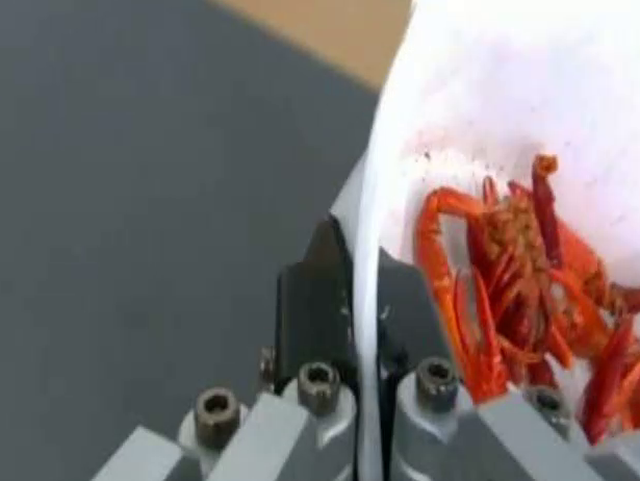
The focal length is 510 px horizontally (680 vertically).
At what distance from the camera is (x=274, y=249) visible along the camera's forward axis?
1.302 ft

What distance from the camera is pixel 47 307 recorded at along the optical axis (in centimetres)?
28.2

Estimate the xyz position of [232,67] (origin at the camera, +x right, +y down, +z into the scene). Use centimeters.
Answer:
(-7.7, -11.5, 44.9)

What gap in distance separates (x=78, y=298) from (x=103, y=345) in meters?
0.03

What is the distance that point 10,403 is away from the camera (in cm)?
25.4

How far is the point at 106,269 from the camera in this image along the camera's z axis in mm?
312

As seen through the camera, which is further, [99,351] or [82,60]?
[82,60]

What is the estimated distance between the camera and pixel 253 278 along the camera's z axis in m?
0.37

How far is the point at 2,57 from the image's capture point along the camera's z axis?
0.33 meters

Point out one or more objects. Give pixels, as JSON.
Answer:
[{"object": "red scraps", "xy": [536, 298]}]

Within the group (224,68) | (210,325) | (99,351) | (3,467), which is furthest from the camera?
(224,68)

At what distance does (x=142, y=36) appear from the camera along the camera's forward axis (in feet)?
1.32

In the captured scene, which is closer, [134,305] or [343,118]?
[134,305]

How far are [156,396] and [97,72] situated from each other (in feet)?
0.61

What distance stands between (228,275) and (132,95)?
0.12 meters

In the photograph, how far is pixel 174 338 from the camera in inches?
12.63

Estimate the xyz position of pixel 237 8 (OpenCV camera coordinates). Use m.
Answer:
(-0.079, -0.166, 0.489)

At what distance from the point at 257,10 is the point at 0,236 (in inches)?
12.05
